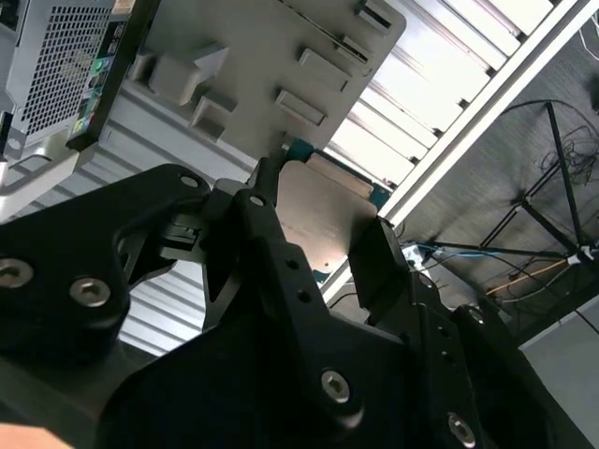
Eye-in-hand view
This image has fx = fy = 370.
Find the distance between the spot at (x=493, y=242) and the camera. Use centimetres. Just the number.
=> 145.7
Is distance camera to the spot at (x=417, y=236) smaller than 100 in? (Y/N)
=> Y
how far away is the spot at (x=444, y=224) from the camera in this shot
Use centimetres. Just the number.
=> 142.1
